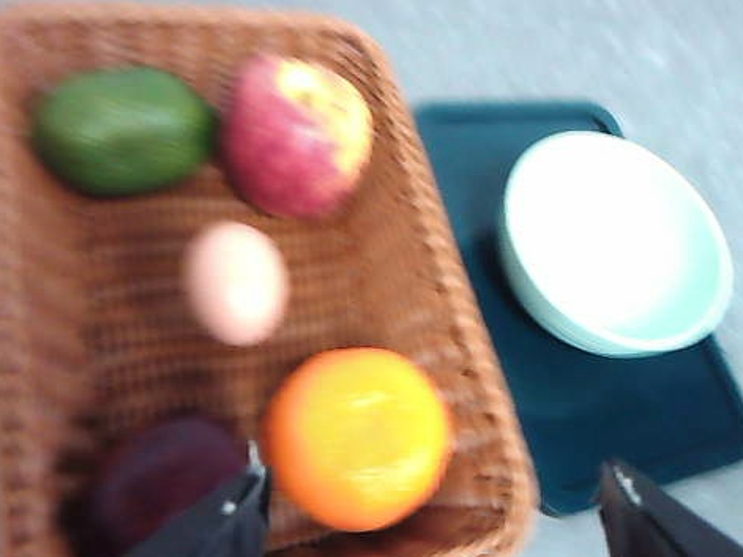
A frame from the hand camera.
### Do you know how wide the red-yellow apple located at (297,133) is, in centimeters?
Roughly 7.1 centimeters.

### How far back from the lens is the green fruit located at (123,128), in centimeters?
32.0 centimeters.

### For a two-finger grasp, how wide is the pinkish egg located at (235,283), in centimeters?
4.8 centimeters

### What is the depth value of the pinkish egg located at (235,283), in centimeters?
It's about 32.1 centimeters away.

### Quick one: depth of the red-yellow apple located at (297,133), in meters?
Roughly 0.331 meters from the viewpoint.

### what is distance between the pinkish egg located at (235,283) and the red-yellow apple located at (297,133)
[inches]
I get 2.9 inches.

